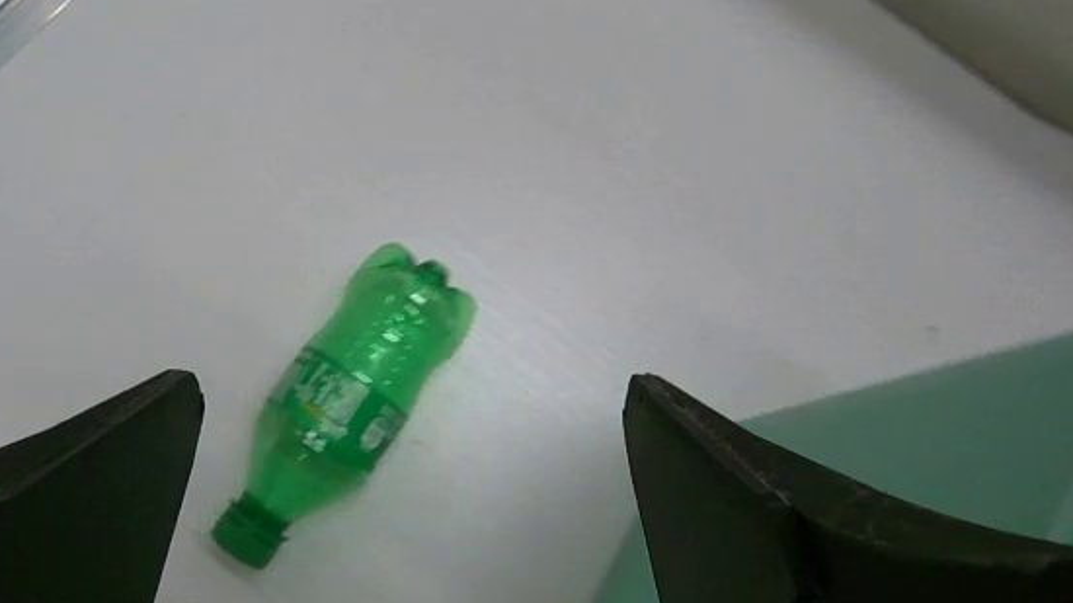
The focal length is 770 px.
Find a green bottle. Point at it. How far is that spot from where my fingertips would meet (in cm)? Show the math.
Where the fingertips would meet: at (408, 390), depth ≈ 14.9 cm
Green bottle: at (340, 404), depth ≈ 34.9 cm
Ahead = object depth − fingertip depth = 34.9 − 14.9 = 20.0 cm
Right of the fingertips ≈ -3.8 cm
Down from the fingertips ≈ 2.9 cm
Distance = √(ahead² + right² + down²) = √(20.0² + (-3.8)² + 2.9²) = 20.6 cm
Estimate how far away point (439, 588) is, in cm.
37.7
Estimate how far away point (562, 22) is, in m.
0.458
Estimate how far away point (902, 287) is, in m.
0.445
